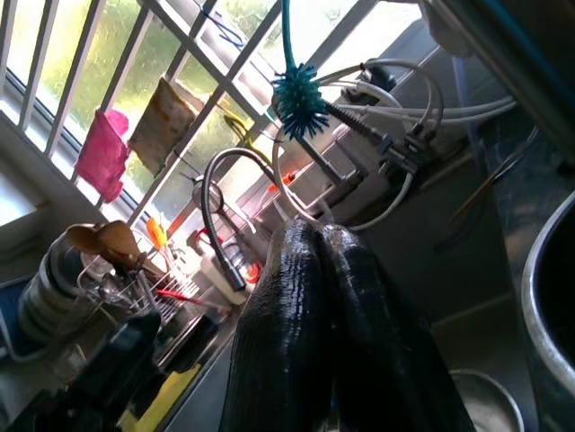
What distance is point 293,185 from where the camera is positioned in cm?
68.9

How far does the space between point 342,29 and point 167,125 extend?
43.3 centimetres

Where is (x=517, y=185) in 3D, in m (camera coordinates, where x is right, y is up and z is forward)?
(0.200, 0.024, 0.310)

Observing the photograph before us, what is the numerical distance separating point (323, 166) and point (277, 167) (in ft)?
0.300

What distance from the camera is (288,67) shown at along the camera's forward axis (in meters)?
0.441

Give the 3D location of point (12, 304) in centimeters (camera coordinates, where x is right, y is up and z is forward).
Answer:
(-80.4, -26.6, 103.3)

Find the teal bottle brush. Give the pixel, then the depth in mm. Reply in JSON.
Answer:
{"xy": [298, 100], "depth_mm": 425}

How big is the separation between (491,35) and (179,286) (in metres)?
0.866

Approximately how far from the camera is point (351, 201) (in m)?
0.639

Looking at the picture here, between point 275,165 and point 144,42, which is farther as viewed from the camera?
point 144,42

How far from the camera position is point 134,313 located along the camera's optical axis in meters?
0.820

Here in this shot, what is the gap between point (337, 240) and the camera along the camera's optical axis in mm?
79

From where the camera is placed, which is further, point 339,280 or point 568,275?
point 568,275

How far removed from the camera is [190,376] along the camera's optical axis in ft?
2.094

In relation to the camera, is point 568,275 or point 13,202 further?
point 13,202

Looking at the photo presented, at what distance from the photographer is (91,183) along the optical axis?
0.969 meters

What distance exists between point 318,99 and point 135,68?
1.945ft

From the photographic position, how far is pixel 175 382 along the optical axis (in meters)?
0.688
